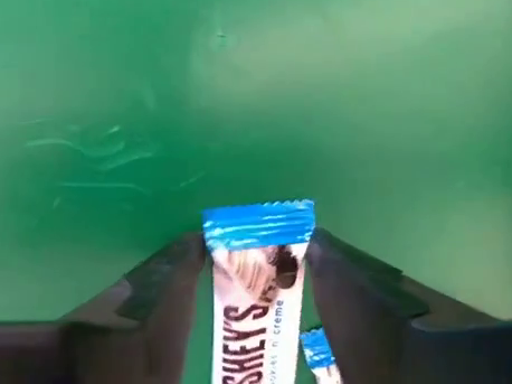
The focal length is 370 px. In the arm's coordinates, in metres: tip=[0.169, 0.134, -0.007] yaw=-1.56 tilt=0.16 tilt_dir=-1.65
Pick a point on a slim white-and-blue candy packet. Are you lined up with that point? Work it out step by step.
Slim white-and-blue candy packet: pixel (254, 294)
Spot straight below the gripper: (254, 245)
Gap right in the image ≈ -0.004 m
Gap up in the image ≈ -0.005 m
Image right, in the arm's axes = (cos(yaw), sin(yaw)) = (cos(-1.56), sin(-1.56)) = (0.011, -1.000)
Image up, in the arm's axes = (-sin(yaw), cos(yaw)) = (1.000, 0.011)
Move = gap right * image right + gap up * image up = -0.004 * (0.011, -1.000) + (-0.005) * (1.000, 0.011) = (-0.005, 0.004) m
New position = tip + move = (0.169, 0.134) + (-0.005, 0.004) = (0.164, 0.138) m
Distance to move = sqrt((-0.005)^2 + 0.004^2) = 0.006 m
Lined up (within 0.02 m)? 0.006 < 0.02, so yes
